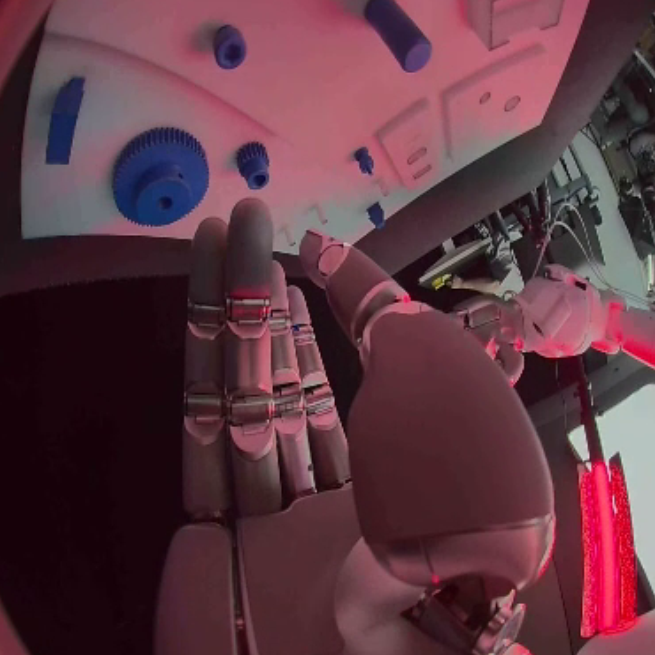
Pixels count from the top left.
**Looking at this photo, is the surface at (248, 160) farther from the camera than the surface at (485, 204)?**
no

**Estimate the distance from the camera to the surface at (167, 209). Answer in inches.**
Somewhere near 5.1 inches.

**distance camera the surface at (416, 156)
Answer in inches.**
That's 8.7 inches.

